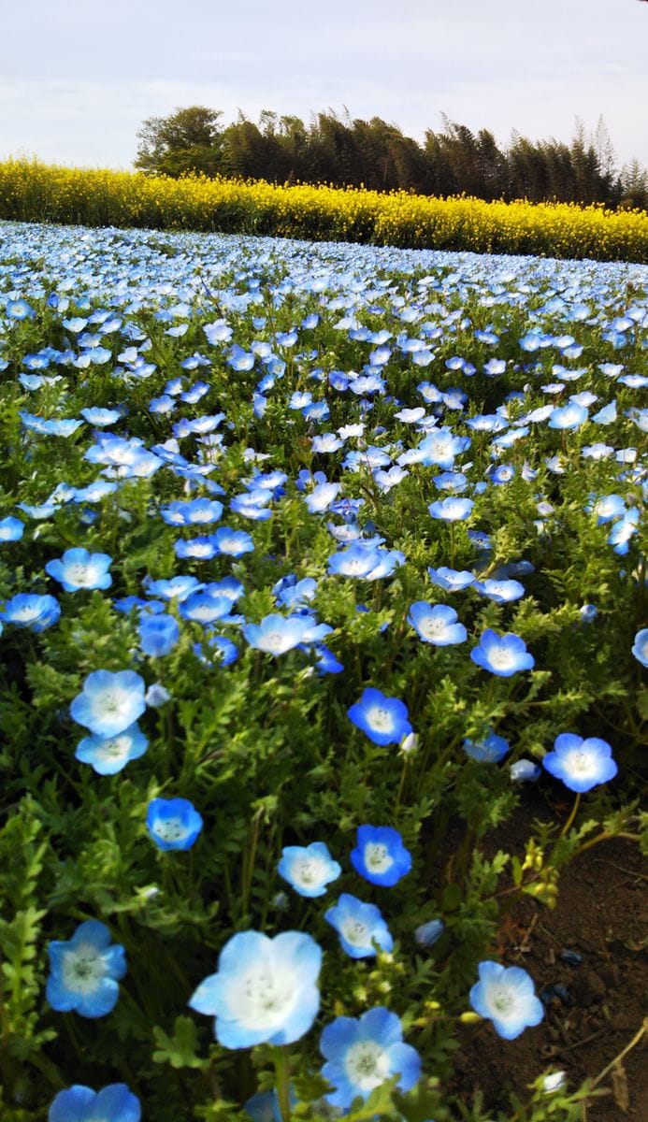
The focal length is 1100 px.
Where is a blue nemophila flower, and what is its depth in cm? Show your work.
Location: (263, 988)
Edges: (214, 1027), (319, 946)
Size in pixels = sqrt((319 - 214)^2 + (1027 - 946)^2) = 133 px
Real size: about 2.8 cm
Depth = focal length * real size / size in pixels = 1100 * 2.8 / 133 = 23.2 cm
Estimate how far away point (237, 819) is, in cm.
31.8
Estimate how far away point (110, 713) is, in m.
0.325
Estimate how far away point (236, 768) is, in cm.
31.9
